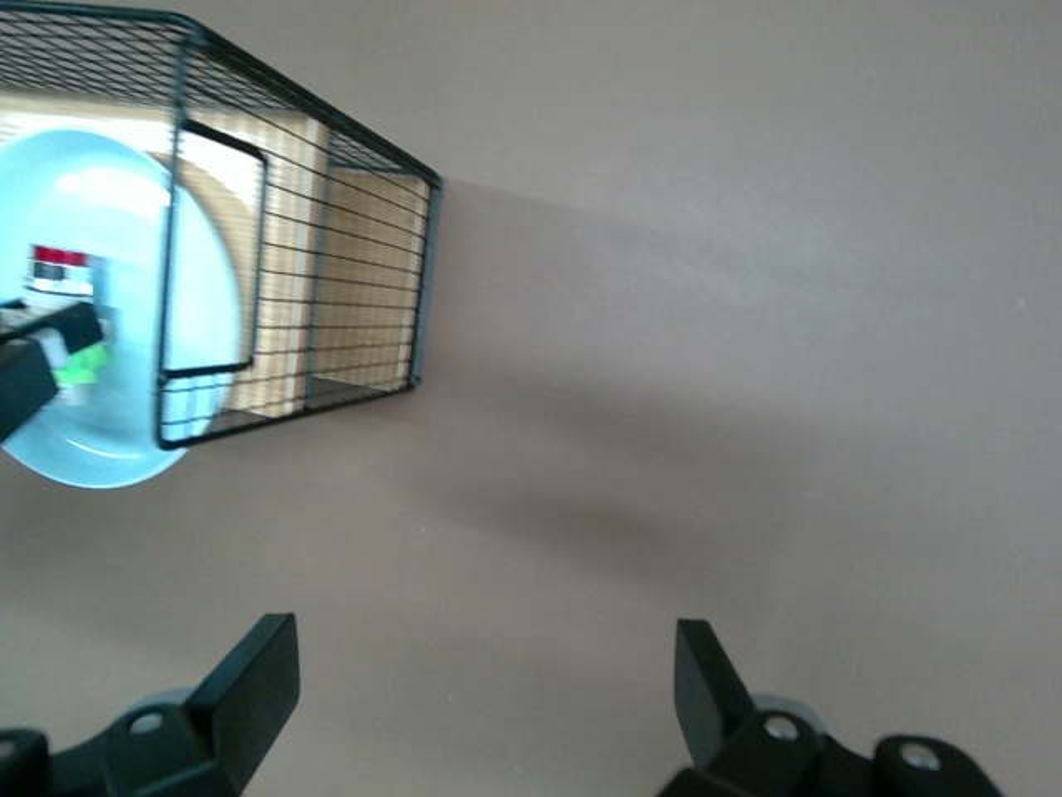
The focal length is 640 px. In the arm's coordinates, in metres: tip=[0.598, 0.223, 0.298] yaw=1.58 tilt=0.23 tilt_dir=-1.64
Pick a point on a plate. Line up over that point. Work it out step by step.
Plate: pixel (83, 191)
Going straight down, the gripper lands at: (614, 443)
Offset right in the picture ~ -0.259 m
Offset up in the picture ~ 0.155 m
Picture right, in the arm's axes = (cos(yaw), sin(yaw)) = (cos(1.58), sin(1.58)) = (-0.009, 1.000)
Picture up, in the arm's axes = (-sin(yaw), cos(yaw)) = (-1.000, -0.009)
Move = offset right * picture right + offset up * picture up = -0.259 * (-0.009, 1.000) + 0.155 * (-1.000, -0.009) = (-0.153, -0.260) m
New position = tip + move = (0.598, 0.223) + (-0.153, -0.260) = (0.445, -0.037) m
Distance to move = sqrt((-0.153)**2 + (-0.260)**2) = 0.302 m
Lined up already (within 0.02 m)? 0.302 >= 0.02, so no
